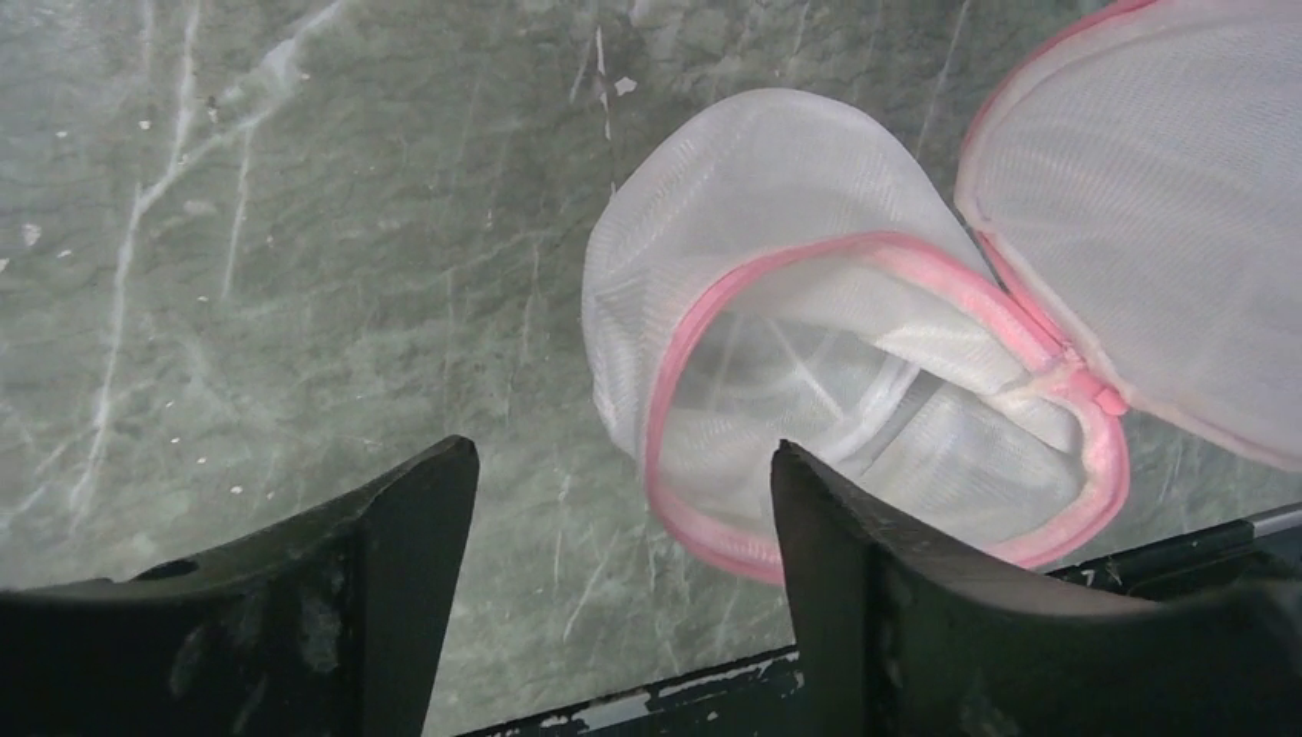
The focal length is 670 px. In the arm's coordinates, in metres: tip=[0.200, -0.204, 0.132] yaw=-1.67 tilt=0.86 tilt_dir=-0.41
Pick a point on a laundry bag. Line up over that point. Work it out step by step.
Laundry bag: at (1092, 203)
Going straight down, the gripper lands at: (530, 391)
Error right in the picture ≈ 0.132 m
Error up in the picture ≈ 0.062 m
Picture right, in the arm's axes = (cos(yaw), sin(yaw)) = (cos(-1.67), sin(-1.67)) = (-0.099, -0.995)
Picture up, in the arm's axes = (-sin(yaw), cos(yaw)) = (0.995, -0.099)
Move = error right · picture right + error up · picture up = 0.132 · (-0.099, -0.995) + 0.062 · (0.995, -0.099) = (0.049, -0.137) m
Target = tip + move = (0.200, -0.204) + (0.049, -0.137) = (0.249, -0.341) m
Distance to move = √(0.049² + (-0.137)²) = 0.145 m
Already lined up (within 0.02 m)? 0.145 ≥ 0.02, so no
